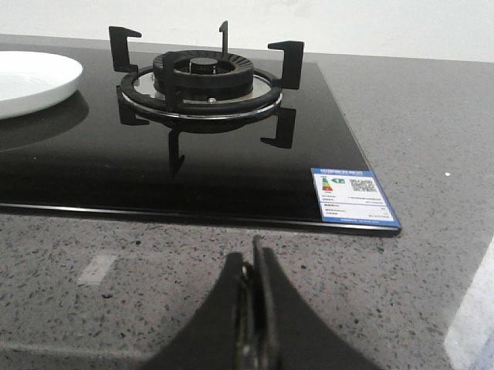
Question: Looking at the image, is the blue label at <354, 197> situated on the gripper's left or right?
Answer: right

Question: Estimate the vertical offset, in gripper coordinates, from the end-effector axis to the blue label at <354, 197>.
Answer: 32 millimetres down

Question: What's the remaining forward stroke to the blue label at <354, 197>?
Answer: about 135 millimetres

